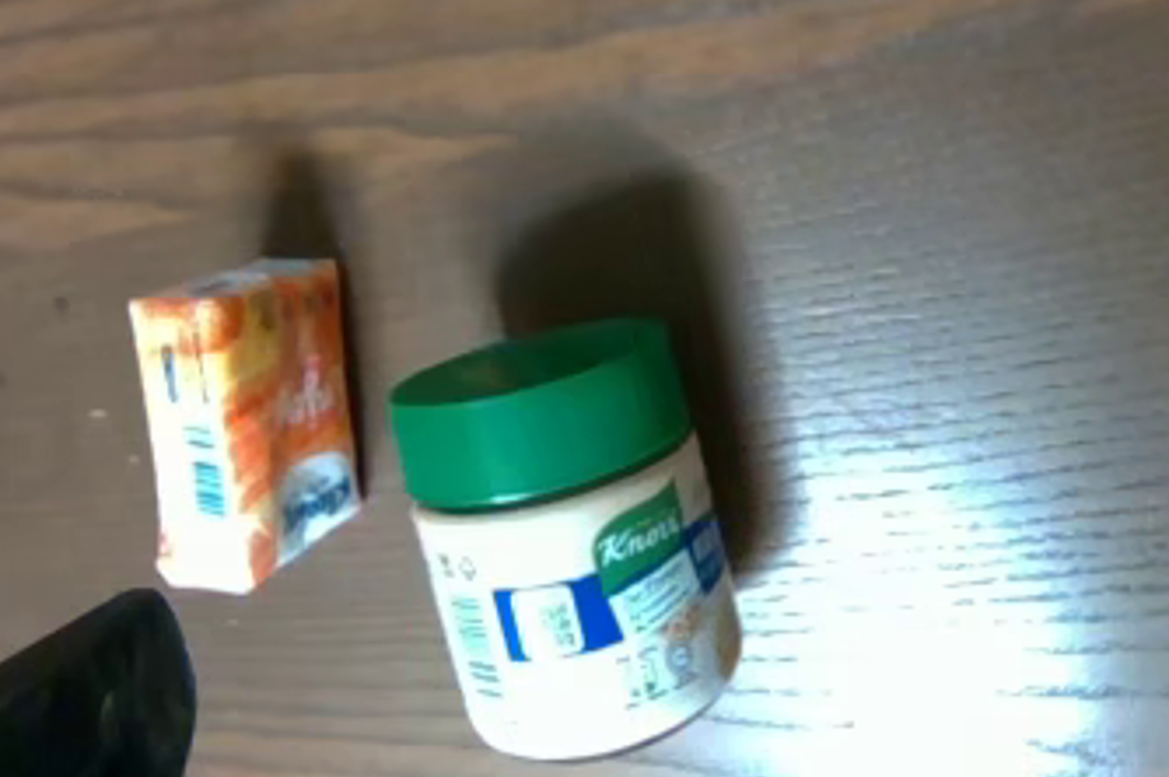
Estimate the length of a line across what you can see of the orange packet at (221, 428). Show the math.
Real size ~ 4.9 cm
Endpoints: (151, 436), (349, 414)
Size in the image = sqrt((349 - 151)**2 + (436 - 414)**2) = 199 px
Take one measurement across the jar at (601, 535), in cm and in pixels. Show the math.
Real size ~ 6.1 cm
Endpoints: (432, 578), (710, 509)
Size in the image = sqrt((710 - 432)**2 + (578 - 509)**2) = 286 px
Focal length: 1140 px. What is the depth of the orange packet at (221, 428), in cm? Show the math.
Distance from the camera = focal length * real size / size in the image = 1140 * 4.9 / 199 = 28.1 cm
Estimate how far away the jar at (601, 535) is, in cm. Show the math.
Distance from the camera = focal length * real size / size in the image = 1140 * 6.1 / 286 = 24.3 cm
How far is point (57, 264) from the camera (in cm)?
33.6
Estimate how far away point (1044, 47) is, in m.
0.246
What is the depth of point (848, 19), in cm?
25.7
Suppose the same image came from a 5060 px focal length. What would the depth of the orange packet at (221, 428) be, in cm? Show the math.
Distance from the camera = focal length * real size / size in the image = 5060 * 4.9 / 199 = 124.6 cm
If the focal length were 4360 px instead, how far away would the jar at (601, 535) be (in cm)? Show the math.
Distance from the camera = focal length * real size / size in the image = 4360 * 6.1 / 286 = 93.0 cm
